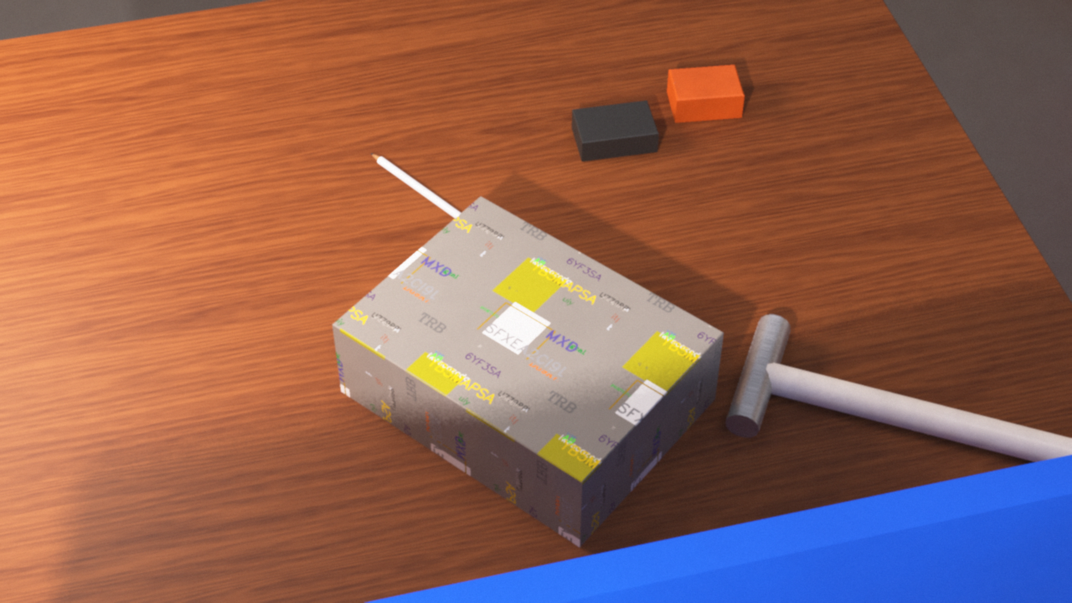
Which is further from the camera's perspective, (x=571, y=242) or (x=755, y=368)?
(x=571, y=242)

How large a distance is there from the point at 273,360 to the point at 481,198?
21.5 centimetres

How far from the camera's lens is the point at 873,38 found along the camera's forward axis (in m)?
1.635

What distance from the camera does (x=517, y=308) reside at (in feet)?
4.214

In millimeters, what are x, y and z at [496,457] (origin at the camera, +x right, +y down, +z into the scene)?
(-30, 116, 1234)

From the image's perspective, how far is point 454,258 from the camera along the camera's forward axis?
1320mm

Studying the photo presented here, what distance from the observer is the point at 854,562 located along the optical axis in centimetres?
74.3

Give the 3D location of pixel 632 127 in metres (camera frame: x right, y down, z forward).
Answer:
(0.088, -0.158, 1.511)

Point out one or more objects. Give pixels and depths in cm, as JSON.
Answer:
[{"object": "block", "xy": [705, 94], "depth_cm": 153.4}, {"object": "pen", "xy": [416, 186], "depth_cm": 148.5}]

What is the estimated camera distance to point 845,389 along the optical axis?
130.6cm

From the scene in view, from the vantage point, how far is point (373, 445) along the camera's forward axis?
130.0 cm

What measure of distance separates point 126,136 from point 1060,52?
201.0 centimetres

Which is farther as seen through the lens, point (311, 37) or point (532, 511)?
point (311, 37)

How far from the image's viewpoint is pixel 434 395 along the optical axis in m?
1.238

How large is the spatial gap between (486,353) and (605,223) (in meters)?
0.256

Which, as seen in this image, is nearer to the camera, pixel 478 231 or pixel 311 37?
pixel 478 231

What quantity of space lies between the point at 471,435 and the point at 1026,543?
0.544 m

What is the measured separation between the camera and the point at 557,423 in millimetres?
1209
